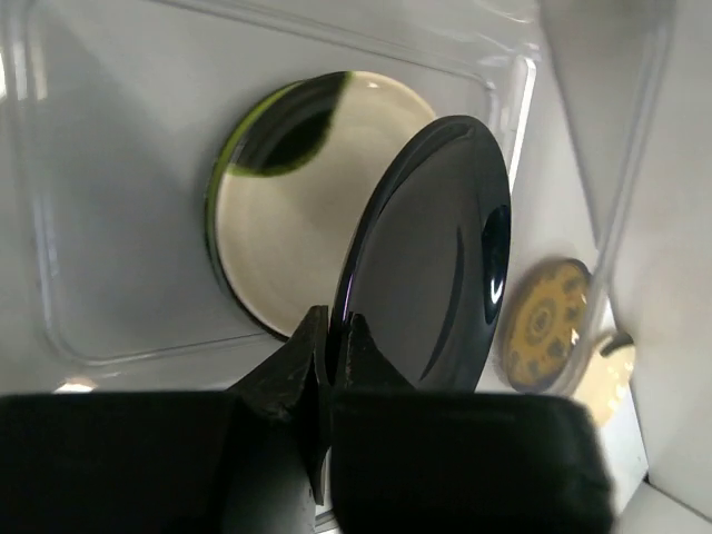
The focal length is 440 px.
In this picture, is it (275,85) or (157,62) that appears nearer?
(157,62)

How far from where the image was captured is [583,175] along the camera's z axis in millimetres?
431

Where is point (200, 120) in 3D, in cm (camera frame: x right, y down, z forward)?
(-7.9, -7.7, 22.2)

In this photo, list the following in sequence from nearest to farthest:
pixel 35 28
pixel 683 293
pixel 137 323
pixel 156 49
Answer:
pixel 35 28 < pixel 156 49 < pixel 137 323 < pixel 683 293

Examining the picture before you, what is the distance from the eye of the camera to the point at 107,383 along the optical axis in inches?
9.09

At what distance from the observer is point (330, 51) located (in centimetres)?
25.1

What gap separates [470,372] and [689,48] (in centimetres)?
26.8

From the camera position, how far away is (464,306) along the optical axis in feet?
0.763

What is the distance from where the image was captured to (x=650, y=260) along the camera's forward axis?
45.7 centimetres

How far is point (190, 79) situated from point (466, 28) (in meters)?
0.195

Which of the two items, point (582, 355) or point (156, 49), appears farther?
point (582, 355)

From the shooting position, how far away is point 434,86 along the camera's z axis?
29.9 cm

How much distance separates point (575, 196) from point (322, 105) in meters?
0.318

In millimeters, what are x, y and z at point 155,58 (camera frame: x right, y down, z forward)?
(-94, -100, 203)

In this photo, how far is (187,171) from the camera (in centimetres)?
22.5

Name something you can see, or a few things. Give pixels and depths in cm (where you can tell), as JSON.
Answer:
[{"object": "mustard-gold plate", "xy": [545, 323], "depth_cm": 46.8}, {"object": "glossy black plate", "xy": [435, 256]}]

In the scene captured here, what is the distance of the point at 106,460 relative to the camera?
0.031m

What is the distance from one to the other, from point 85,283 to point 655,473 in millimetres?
1033
